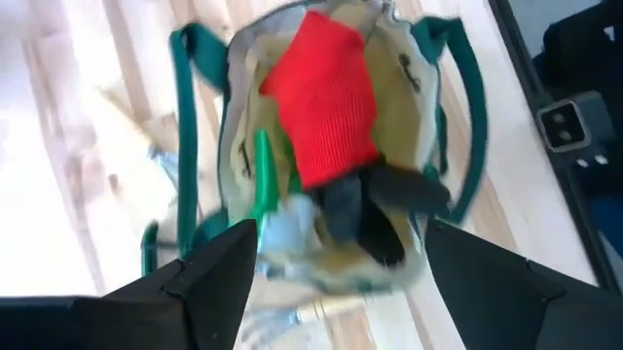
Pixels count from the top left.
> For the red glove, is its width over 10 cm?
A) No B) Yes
A
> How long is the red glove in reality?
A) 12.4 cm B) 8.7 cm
B
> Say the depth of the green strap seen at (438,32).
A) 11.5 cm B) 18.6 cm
B
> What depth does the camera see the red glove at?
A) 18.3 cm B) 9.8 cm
A
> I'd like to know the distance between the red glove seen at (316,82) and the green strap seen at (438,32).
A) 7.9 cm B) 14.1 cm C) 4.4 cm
A
